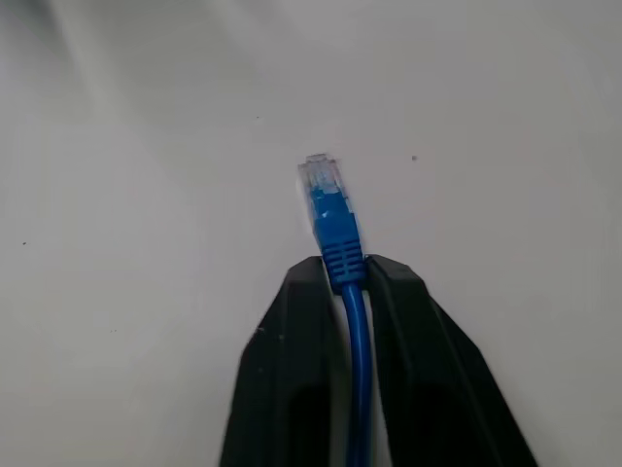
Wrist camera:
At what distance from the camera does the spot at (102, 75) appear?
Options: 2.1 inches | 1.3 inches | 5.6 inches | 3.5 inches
5.6 inches
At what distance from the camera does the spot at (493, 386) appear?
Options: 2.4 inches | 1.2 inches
2.4 inches
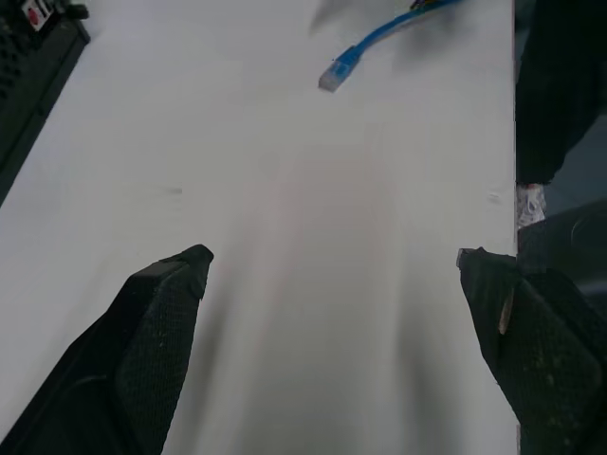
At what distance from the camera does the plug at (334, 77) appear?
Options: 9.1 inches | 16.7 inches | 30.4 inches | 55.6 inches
9.1 inches
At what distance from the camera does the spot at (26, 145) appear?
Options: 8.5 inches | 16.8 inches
8.5 inches
